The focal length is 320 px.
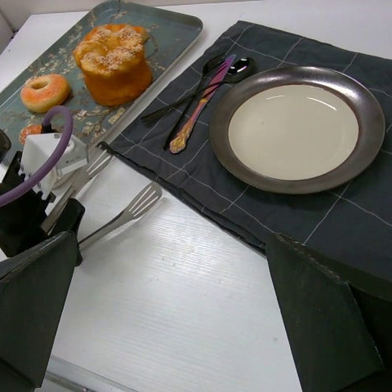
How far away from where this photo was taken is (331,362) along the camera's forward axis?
0.304 ft

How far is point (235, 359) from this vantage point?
339 mm

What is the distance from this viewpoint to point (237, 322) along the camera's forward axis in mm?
357

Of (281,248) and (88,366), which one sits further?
(88,366)

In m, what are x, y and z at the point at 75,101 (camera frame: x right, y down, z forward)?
(-0.227, -0.178, 0.587)

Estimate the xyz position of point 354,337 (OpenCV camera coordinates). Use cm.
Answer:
(3.8, 3.5, 8.1)

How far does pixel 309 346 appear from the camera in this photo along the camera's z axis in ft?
0.350

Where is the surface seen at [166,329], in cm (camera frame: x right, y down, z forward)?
(-3.4, 15.3, 36.6)

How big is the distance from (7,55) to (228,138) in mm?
627

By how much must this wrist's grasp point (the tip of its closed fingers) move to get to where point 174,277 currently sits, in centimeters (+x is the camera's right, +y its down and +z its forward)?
(-1.5, 7.9, 24.6)

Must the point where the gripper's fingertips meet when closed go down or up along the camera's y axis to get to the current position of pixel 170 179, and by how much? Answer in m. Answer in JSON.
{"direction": "up", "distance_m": 0.043}

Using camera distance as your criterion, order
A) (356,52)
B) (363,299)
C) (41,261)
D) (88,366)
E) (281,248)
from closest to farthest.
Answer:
(363,299) < (41,261) < (281,248) < (88,366) < (356,52)

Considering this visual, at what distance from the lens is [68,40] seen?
69.9 centimetres

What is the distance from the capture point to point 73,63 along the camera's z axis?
0.651 metres

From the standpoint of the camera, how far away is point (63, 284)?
0.131 meters

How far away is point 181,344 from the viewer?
35.6 cm

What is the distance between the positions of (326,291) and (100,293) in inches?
14.10

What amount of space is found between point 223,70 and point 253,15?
0.523 ft

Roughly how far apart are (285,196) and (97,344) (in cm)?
28.8

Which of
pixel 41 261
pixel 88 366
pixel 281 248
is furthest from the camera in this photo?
pixel 88 366

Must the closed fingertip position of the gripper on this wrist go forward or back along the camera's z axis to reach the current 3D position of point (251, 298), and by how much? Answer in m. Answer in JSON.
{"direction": "forward", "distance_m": 0.219}

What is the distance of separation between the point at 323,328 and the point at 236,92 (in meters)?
0.439

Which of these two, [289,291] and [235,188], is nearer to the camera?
[289,291]

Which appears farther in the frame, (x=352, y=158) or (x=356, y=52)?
(x=356, y=52)

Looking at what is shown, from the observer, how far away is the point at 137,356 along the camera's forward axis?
357 mm

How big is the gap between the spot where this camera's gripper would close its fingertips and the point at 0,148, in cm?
20.1

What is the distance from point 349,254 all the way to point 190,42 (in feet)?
1.497
